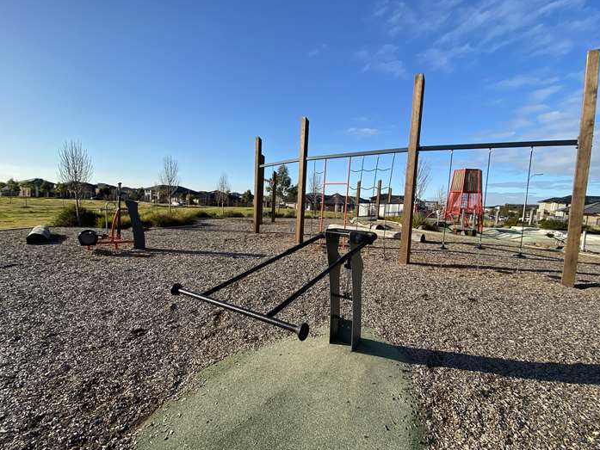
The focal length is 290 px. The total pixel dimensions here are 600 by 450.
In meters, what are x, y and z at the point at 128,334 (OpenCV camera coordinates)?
(-1.65, 1.06, 2.76)

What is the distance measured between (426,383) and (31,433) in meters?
2.42

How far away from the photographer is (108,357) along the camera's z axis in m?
2.36

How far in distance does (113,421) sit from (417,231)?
11.9 metres

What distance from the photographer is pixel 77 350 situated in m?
2.46

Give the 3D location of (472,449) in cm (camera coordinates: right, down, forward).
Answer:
(90, 117, 147)

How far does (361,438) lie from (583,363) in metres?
2.13

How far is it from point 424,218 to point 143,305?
1486 centimetres

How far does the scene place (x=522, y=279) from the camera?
4949mm

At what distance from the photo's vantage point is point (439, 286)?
4.41 metres

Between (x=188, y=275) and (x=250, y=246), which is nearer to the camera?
(x=188, y=275)

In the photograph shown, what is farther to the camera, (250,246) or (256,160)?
(256,160)

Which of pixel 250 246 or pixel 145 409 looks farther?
pixel 250 246

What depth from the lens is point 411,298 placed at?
12.7ft

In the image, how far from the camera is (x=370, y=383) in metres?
2.02

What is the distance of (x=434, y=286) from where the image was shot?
4452 mm

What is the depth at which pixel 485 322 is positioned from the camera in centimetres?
312

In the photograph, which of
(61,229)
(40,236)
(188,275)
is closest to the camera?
(188,275)

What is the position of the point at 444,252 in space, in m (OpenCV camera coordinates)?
(3.77, 0.73, 7.43)

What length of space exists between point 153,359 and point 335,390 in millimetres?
1486

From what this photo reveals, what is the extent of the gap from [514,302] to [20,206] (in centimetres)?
3728

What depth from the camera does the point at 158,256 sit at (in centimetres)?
653

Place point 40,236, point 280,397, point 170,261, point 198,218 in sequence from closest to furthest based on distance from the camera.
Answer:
point 280,397 → point 170,261 → point 40,236 → point 198,218
